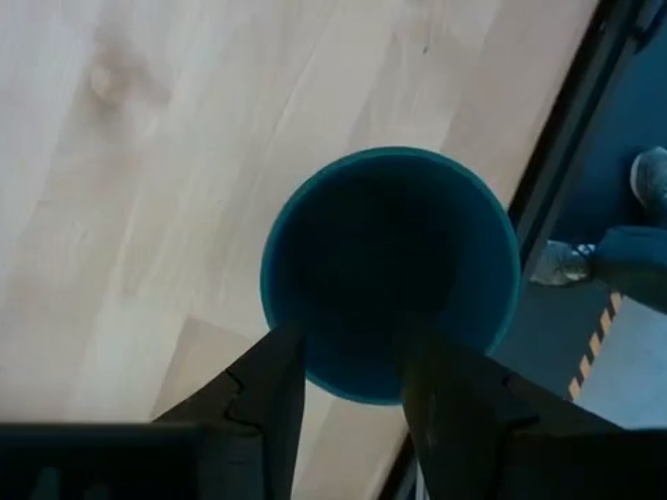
[INFO] camera depth of the spot at column 437, row 377 (centimeters): 7.8
[INFO] distance from camera to the dark green cup located at column 391, row 264 (centimeters): 21.7
